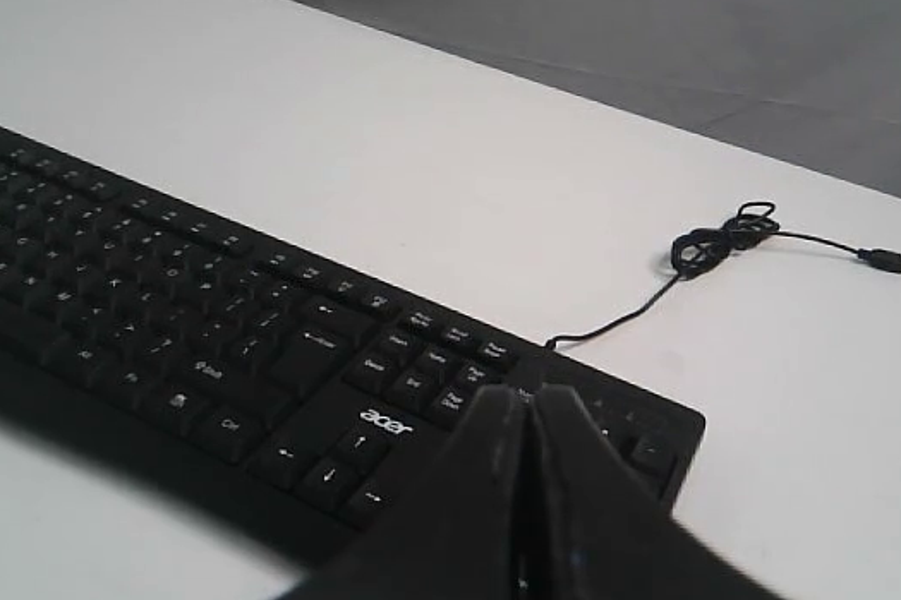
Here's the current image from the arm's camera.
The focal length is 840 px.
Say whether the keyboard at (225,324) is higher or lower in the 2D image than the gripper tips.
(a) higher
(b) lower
a
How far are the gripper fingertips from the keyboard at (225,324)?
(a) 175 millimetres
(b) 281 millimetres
b
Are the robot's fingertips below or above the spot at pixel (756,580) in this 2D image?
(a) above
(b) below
a
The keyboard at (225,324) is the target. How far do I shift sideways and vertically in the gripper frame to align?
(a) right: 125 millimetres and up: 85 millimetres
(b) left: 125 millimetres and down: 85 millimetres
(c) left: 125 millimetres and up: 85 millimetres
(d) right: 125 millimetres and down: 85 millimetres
b
